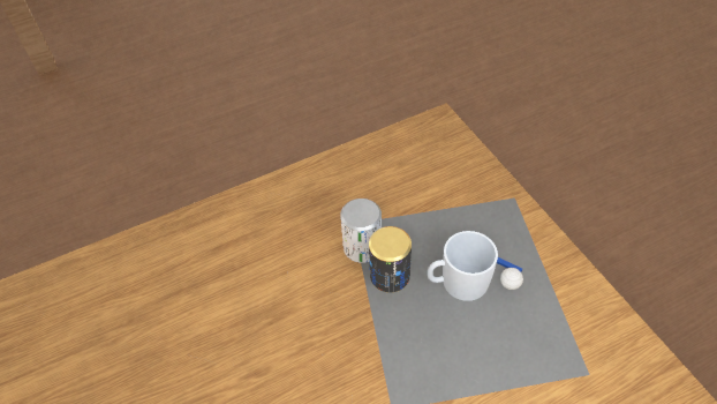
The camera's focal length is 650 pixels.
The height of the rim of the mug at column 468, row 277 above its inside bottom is 9cm.
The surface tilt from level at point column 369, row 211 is 0 deg.
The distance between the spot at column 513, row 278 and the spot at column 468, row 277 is 10cm.
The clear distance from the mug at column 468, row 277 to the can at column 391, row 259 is 3cm.
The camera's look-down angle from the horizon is 51 deg.
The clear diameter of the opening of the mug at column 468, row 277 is 8cm.
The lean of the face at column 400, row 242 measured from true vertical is 90 deg.
